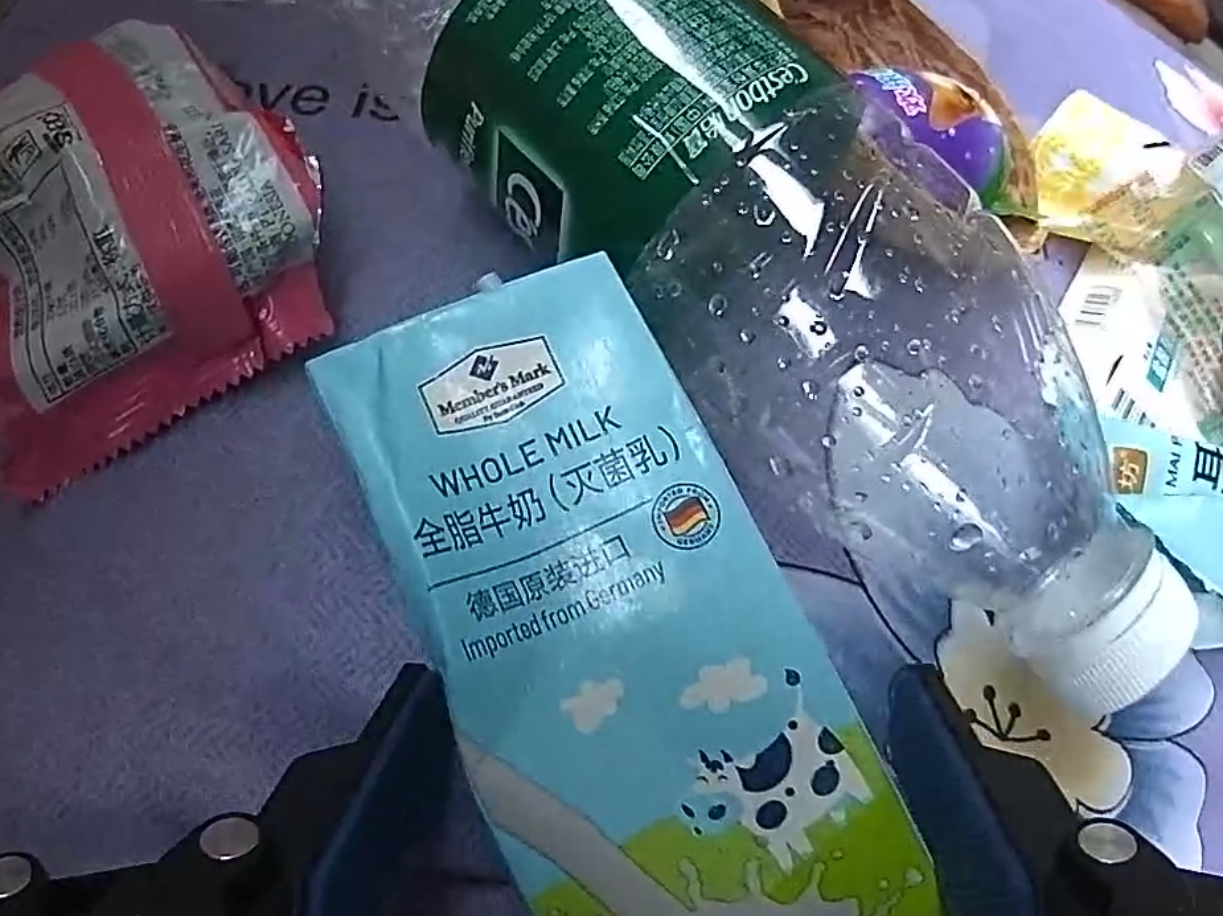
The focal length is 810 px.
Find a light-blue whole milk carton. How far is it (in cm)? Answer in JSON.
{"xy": [648, 677], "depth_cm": 9.3}
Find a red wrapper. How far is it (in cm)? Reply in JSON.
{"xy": [119, 241], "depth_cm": 10.8}
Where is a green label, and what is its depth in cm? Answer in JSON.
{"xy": [616, 77], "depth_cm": 10.7}
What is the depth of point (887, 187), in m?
0.11
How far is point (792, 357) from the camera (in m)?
0.11
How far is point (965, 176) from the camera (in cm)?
17.4
